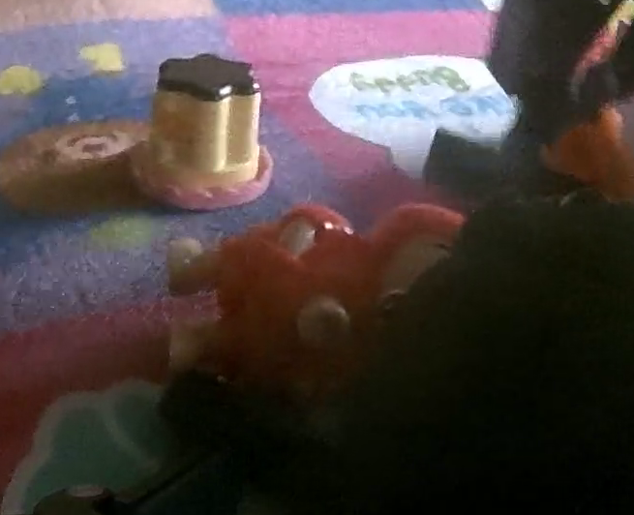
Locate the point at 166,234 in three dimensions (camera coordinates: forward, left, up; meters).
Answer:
(0.242, 0.051, 0.008)

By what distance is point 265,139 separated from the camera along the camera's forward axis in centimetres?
30.9

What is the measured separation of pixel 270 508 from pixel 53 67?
240 millimetres

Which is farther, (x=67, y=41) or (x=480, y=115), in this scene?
(x=480, y=115)

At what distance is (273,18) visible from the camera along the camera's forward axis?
1.261 ft

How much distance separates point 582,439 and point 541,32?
15.8cm

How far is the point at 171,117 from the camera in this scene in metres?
0.25

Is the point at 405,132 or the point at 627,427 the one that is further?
the point at 405,132

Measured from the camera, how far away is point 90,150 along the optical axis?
0.28 metres

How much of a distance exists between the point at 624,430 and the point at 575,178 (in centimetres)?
17.8

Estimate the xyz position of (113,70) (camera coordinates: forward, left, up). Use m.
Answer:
(0.325, 0.098, 0.086)

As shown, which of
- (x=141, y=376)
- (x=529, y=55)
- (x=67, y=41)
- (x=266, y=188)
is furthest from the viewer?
(x=67, y=41)

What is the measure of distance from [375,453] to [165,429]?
6.8cm

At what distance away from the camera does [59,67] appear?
0.32m

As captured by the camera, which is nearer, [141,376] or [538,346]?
[538,346]

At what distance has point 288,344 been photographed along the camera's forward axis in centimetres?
15.4

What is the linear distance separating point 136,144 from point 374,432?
0.19m

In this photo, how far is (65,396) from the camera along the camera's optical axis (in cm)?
17.4

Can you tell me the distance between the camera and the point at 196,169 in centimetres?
25.4

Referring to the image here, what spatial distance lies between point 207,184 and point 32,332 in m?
0.09

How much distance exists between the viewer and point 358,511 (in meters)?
0.12

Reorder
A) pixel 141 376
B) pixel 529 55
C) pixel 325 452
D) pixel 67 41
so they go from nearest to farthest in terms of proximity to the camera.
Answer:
pixel 325 452
pixel 141 376
pixel 529 55
pixel 67 41

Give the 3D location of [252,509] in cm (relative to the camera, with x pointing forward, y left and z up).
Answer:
(15.7, 1.6, -5.6)
